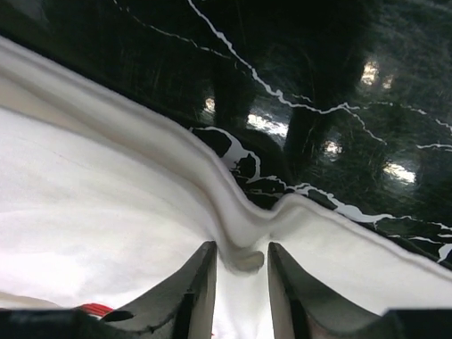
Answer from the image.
Give the lateral move that would center the gripper on the white cloth near (63, 183).
Probably 6.7 cm left.
From where this photo was taken, how far away is the white cloth near (63, 183)?
I'd estimate 13.1 cm.
